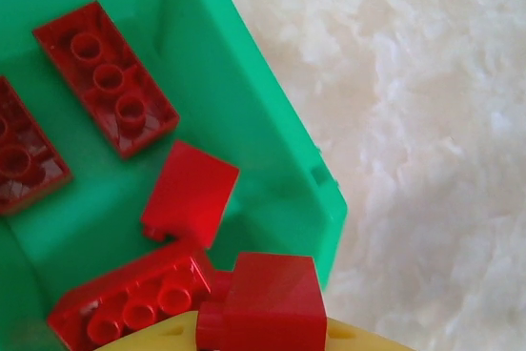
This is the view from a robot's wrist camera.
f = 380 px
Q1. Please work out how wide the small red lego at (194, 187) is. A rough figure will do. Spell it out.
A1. Three centimetres

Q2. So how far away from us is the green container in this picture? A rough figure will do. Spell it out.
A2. Fifteen centimetres

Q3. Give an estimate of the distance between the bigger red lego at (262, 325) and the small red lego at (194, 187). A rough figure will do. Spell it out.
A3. Eleven centimetres

